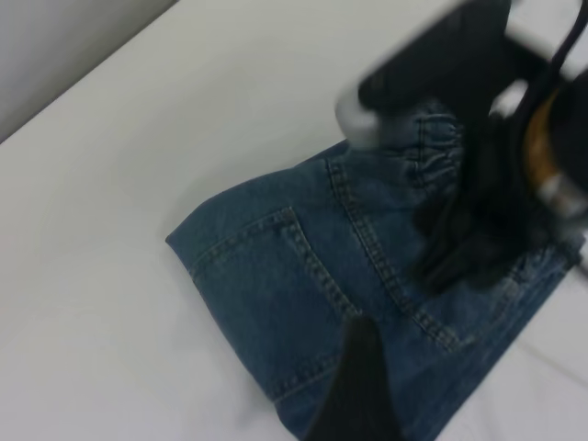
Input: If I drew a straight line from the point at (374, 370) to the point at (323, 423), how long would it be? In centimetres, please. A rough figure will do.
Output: Roughly 2 centimetres in a straight line.
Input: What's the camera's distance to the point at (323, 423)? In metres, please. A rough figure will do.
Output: Its depth is about 0.09 metres.
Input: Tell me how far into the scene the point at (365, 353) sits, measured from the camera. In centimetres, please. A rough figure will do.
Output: Roughly 11 centimetres.
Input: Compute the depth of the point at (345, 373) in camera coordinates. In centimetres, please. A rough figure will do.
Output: Approximately 10 centimetres.
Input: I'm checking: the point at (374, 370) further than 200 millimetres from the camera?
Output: No.
